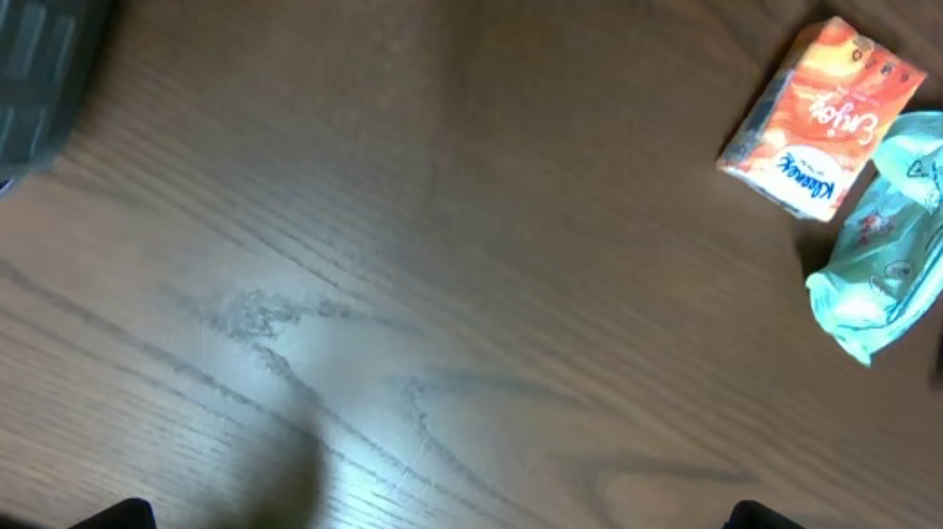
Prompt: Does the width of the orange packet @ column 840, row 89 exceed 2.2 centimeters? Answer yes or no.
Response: yes

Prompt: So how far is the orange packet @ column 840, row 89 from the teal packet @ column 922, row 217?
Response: 7.4 centimeters

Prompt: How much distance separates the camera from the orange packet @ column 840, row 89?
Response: 25.3 centimeters

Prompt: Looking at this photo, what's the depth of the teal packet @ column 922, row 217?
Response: 26.9 centimeters

